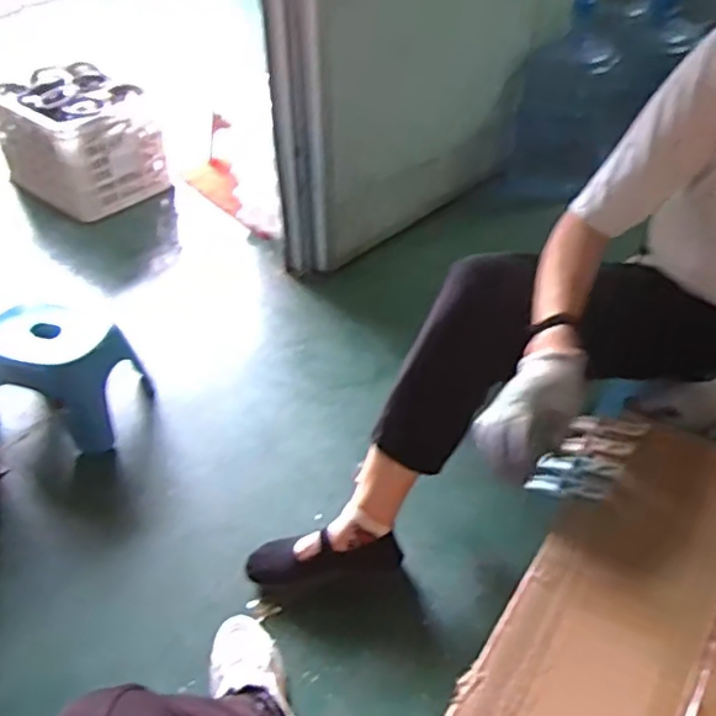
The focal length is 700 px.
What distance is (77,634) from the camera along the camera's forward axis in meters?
1.022

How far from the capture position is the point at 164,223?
1.912 m

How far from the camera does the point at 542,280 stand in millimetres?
945

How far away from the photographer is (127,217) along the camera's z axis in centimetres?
199.2

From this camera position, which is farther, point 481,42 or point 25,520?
point 481,42

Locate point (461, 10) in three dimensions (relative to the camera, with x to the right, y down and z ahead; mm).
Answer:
(231, -788, 1671)

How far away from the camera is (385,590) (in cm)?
106.6

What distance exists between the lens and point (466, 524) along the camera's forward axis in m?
1.134

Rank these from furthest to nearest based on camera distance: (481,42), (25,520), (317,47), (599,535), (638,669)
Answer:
(481,42) → (317,47) → (25,520) → (599,535) → (638,669)

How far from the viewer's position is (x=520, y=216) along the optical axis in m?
1.952

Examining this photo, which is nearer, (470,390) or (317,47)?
(470,390)

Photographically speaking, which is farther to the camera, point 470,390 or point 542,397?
point 470,390

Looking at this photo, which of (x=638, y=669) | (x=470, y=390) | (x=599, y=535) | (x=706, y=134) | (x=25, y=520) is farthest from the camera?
(x=25, y=520)

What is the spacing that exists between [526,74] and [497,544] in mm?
1260

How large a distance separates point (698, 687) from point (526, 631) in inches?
6.06

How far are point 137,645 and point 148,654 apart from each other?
2.6cm

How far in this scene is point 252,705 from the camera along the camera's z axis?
827 mm

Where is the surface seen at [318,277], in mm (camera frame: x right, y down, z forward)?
(-100, -191, 1714)

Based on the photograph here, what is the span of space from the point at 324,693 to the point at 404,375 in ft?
1.568

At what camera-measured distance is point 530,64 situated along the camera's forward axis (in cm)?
184.9

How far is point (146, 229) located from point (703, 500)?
5.158 feet

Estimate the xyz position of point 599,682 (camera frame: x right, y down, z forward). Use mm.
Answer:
(226, 306, 654)

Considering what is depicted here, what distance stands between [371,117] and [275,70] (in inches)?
9.85
